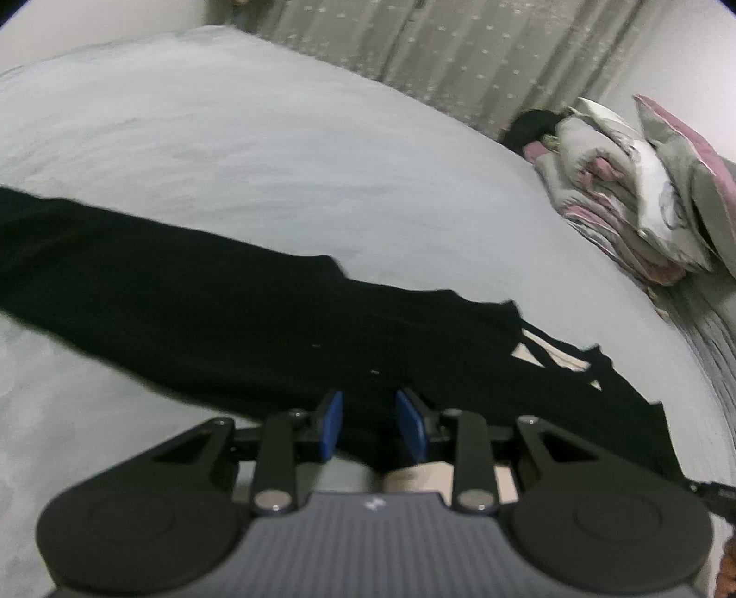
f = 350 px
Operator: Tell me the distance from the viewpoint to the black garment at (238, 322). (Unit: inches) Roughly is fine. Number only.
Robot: 8
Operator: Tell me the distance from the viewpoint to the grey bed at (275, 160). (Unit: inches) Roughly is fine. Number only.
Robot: 14
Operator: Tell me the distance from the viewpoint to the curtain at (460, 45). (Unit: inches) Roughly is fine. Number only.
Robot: 70
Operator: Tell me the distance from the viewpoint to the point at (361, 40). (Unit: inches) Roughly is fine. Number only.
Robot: 74
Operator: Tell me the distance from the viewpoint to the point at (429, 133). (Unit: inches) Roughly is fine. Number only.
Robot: 31
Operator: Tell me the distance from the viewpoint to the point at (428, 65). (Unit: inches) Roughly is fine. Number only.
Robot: 75
